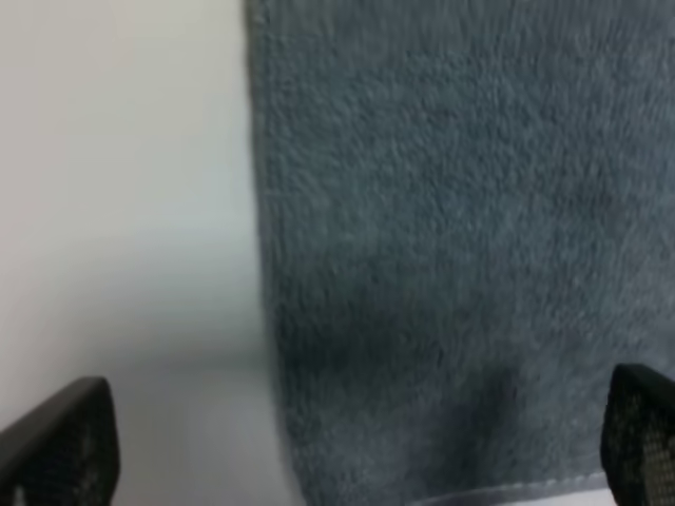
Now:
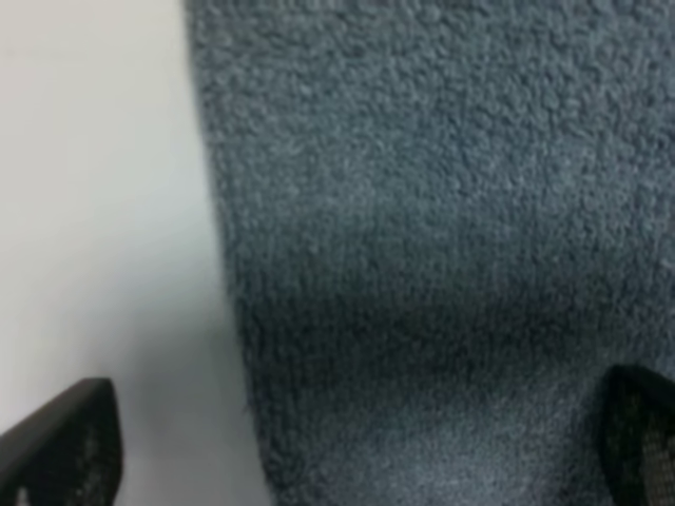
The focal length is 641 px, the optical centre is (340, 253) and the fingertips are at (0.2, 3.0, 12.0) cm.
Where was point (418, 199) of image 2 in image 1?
[408, 235]
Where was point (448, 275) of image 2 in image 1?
[428, 288]
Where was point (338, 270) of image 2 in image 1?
[350, 284]
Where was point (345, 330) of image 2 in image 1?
[353, 326]
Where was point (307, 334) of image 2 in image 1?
[327, 329]
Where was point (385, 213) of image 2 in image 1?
[385, 244]
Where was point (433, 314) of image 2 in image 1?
[416, 316]
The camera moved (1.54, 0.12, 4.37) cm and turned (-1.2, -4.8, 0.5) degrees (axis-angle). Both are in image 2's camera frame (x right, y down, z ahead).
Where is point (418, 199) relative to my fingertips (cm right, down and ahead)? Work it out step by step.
Same point in image 1: (408, 235)
Lens distortion: small
With the camera's turn undone = (408, 235) rotated by (1.2, 4.8, -0.5) degrees = (463, 220)
Shift in x = 463 - 418 = 45 px
Pixels from centre = 463 - 340 = 123 px
Depth = (focal length * move right - pixels from centre * move ahead) / shift = (641 * 1.54 - 123 * 4.37) / 45 = (987.14 - 537.51) / 45 = 449.63 / 45 = 10.0 cm
Right of the camera = (x - centre x) * depth / focal length = (418 - 340) * 10.0 / 641 = 1.2 cm
Down from the camera = (y - centre y) * depth / focal length = (199 - 253) * 10.0 / 641 = -0.8 cm
From the fingertips = (right, down, depth) - fingertips = (1.2, -0.8, 10.0) - (0.2, 3.0, 12.0) = (1.0, -3.8, -2.0) cm
Between the fingers? no
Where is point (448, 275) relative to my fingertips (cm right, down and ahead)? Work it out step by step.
Same point in image 1: (428, 288)
Lens distortion: small
With the camera's turn undone = (428, 288) rotated by (1.2, 4.8, -0.5) degrees = (484, 274)
Shift in x = 484 - 448 = 36 px
Pixels from centre = 484 - 340 = 144 px
Depth = (focal length * move right - pixels from centre * move ahead) / shift = (641 * 1.54 - 144 * 4.37) / 36 = (987.14 - 629.28) / 36 = 357.86 / 36 = 9.9 cm
Right of the camera = (x - centre x) * depth / focal length = (448 - 340) * 9.9 / 641 = 1.7 cm
Down from the camera = (y - centre y) * depth / focal length = (275 - 253) * 9.9 / 641 = 0.3 cm
From the fingertips = (right, down, depth) - fingertips = (1.7, 0.3, 9.9) - (0.2, 3.0, 12.0) = (1.5, -2.7, -2.1) cm
Between the fingers? no
